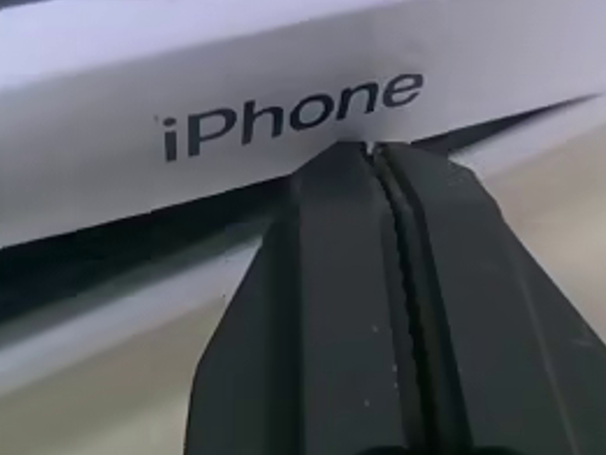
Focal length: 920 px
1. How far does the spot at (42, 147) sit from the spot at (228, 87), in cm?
1.8 centimeters
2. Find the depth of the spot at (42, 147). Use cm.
8.2 centimeters
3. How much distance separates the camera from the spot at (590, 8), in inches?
3.8 inches
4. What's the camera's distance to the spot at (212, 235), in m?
0.104 meters
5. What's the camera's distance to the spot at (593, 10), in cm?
9.7 centimeters
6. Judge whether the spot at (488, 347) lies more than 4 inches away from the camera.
no
